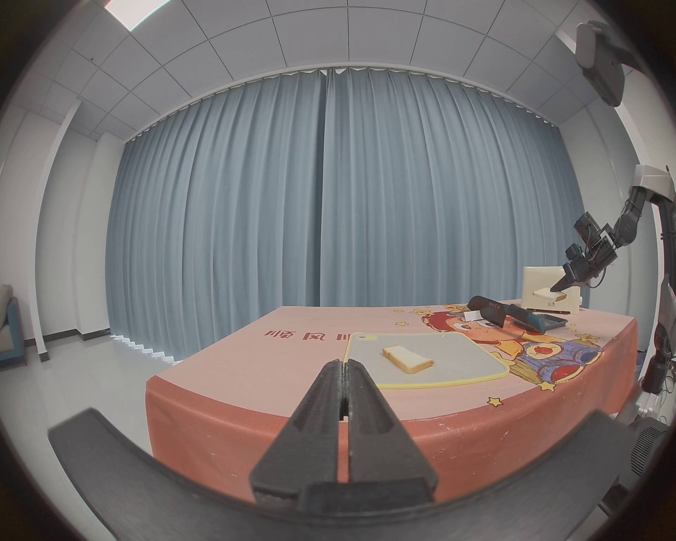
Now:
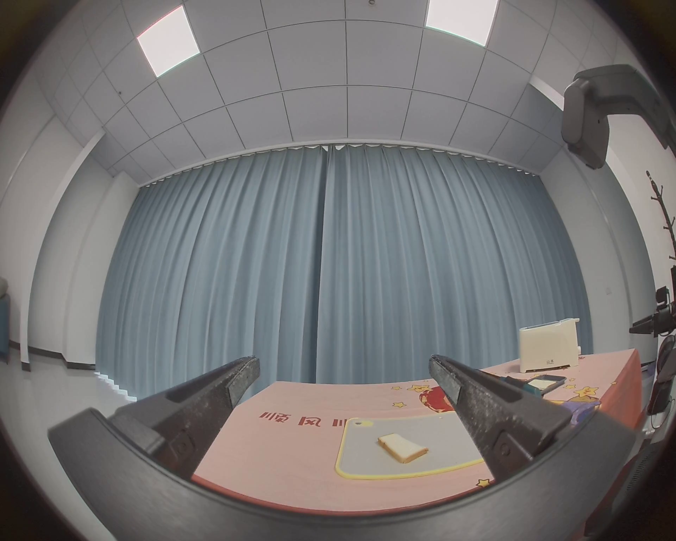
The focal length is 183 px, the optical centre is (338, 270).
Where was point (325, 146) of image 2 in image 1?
[324, 70]
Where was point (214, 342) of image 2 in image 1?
[219, 280]
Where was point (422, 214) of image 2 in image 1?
[431, 144]
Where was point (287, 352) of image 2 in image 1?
[291, 283]
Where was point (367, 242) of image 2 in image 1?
[370, 170]
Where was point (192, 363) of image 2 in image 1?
[201, 305]
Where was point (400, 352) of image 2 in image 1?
[401, 282]
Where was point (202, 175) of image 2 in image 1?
[189, 115]
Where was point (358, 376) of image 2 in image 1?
[361, 303]
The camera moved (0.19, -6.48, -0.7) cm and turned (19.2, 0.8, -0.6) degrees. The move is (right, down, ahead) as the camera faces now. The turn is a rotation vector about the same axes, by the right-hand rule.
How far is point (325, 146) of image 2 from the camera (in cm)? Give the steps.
Same point in image 1: (324, 70)
Lens distortion: too large to triangulate
Depth by eye ≈ 183.1 cm
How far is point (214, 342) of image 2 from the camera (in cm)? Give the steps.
Same point in image 1: (219, 280)
Lens distortion: too large to triangulate
Depth by eye ≈ 118.4 cm
